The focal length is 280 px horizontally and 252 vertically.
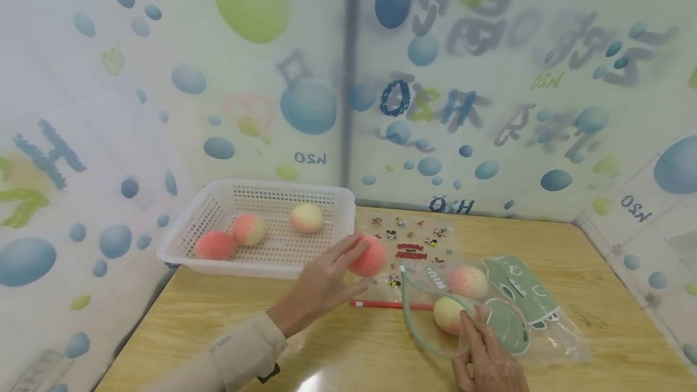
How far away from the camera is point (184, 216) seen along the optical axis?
1.944 feet

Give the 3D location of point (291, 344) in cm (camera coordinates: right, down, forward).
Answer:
(-9.5, 27.9, 47.5)

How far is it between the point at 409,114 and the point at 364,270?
0.394 metres

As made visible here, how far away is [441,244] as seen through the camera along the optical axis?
679mm

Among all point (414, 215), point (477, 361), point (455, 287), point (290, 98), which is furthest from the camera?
point (414, 215)

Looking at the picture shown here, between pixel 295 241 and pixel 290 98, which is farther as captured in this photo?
pixel 295 241

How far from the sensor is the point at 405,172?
0.721 metres

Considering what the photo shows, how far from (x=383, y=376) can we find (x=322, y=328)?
0.133 meters

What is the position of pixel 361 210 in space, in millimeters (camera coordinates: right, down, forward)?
(35, 44, 767)

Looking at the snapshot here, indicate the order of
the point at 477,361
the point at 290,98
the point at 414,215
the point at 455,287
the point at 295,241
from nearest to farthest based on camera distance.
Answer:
the point at 477,361, the point at 455,287, the point at 290,98, the point at 295,241, the point at 414,215

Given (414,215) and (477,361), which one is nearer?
(477,361)

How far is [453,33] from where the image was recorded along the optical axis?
0.511 m

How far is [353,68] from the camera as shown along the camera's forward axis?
0.550m

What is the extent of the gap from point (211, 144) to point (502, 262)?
0.747 metres

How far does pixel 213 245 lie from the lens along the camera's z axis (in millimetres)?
567

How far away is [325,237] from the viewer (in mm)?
707

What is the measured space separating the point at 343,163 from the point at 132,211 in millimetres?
428

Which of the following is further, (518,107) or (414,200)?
(414,200)

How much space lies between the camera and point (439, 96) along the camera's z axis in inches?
23.00

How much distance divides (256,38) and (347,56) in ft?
0.538

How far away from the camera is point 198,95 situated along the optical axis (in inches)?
23.39

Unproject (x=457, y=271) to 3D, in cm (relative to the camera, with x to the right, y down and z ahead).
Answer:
(22.3, 17.2, 55.8)

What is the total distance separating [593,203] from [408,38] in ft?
2.203
